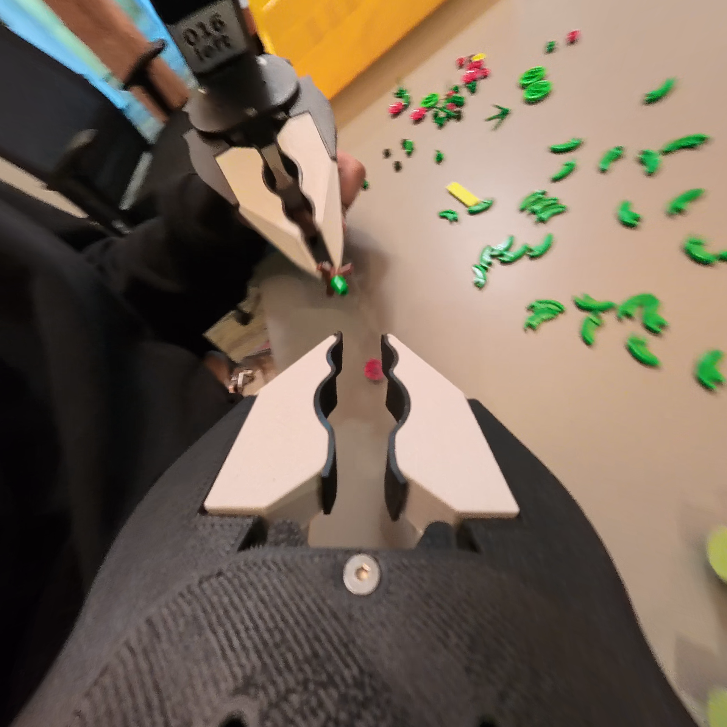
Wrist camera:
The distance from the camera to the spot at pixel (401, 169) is 28.4 centimeters.
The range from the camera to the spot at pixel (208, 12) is 16.9 centimeters.
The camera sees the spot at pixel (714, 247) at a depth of 15.3 centimeters.
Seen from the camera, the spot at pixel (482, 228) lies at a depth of 22.0 centimeters.
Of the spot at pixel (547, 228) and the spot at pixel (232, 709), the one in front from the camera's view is the spot at pixel (232, 709).
